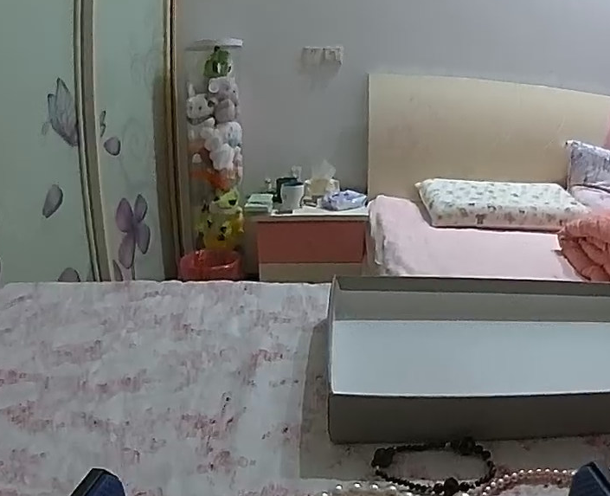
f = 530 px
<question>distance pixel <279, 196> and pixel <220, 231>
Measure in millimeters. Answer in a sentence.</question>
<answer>Taking depth into account, pixel <279, 196> and pixel <220, 231> are 293 mm apart.</answer>
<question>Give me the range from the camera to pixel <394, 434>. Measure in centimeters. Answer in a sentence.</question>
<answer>In this image, the depth of pixel <394, 434> is roughly 29.7 cm.</answer>
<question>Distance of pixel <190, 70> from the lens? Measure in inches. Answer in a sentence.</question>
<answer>Along the camera's viewing axis, pixel <190, 70> is 88.2 in out.</answer>
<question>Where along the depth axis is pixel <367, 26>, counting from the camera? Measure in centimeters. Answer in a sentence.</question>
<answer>The range from the camera to pixel <367, 26> is 223.9 cm.</answer>
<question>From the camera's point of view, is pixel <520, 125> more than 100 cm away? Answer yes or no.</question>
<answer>Yes.</answer>
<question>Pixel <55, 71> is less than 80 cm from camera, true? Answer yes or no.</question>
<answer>No.</answer>
